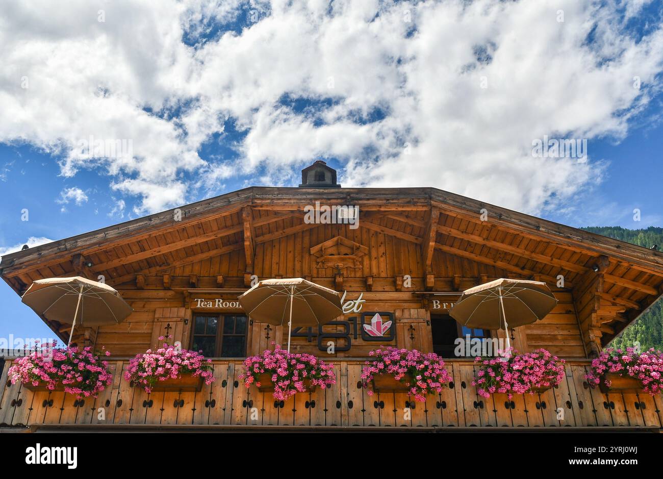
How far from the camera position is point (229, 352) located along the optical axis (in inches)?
472

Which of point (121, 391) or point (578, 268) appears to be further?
point (578, 268)

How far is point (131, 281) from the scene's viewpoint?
12500 mm

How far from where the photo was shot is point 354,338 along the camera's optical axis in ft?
39.1

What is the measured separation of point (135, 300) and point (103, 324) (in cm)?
165

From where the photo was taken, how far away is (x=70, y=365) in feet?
30.7

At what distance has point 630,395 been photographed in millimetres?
9773

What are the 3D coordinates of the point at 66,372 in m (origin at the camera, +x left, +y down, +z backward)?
(4.38, 2.19, -9.27)

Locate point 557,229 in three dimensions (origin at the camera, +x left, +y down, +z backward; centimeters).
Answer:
(-456, -20, -1130)

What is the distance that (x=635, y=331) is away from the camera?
163 ft

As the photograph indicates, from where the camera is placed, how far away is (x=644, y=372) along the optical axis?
31.3 feet

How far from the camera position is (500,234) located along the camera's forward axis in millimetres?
12242

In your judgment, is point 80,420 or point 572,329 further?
point 572,329

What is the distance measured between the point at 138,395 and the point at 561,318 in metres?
8.80

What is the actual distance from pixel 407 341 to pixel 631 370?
13.7ft

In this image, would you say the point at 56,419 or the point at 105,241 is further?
the point at 105,241

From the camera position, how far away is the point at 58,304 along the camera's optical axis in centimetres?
1066

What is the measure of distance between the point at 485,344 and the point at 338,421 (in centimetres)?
424

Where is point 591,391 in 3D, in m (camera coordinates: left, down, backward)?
(-4.56, 2.66, -9.83)

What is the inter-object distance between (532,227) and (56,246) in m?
9.48

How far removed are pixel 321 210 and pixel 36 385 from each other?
627cm
